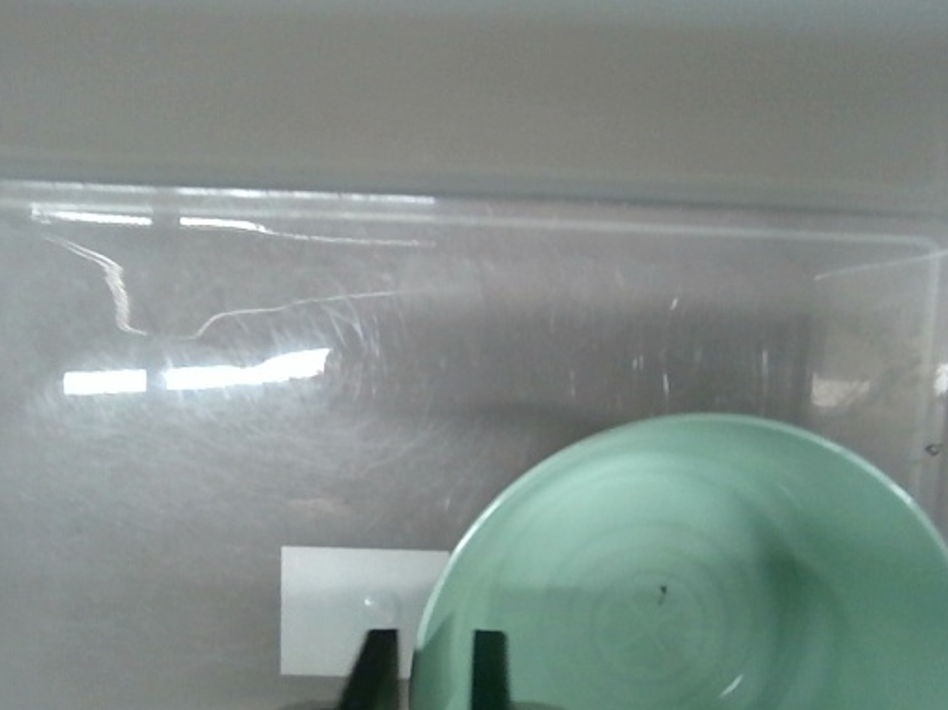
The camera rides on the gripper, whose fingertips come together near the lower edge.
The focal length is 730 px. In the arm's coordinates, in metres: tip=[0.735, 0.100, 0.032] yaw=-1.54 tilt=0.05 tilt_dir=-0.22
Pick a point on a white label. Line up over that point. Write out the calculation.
White label: at (341, 607)
Going straight down, the gripper lands at: (432, 702)
Offset right in the picture ≈ -0.026 m
Offset up in the picture ≈ 0.013 m
Picture right, in the arm's axes = (cos(yaw), sin(yaw)) = (cos(-1.54), sin(-1.54)) = (0.031, -1.000)
Picture up, in the arm's axes = (-sin(yaw), cos(yaw)) = (1.000, 0.031)
Move = offset right × picture right + offset up × picture up = -0.026 × (0.031, -1.000) + 0.013 × (1.000, 0.031) = (0.012, 0.026) m
Goal = tip + move = (0.735, 0.100) + (0.012, 0.026) = (0.747, 0.126) m
Length of the move = √(0.012² + 0.026²) = 0.029 m
Already lined up (within 0.02 m)? 0.029 ≥ 0.02, so no
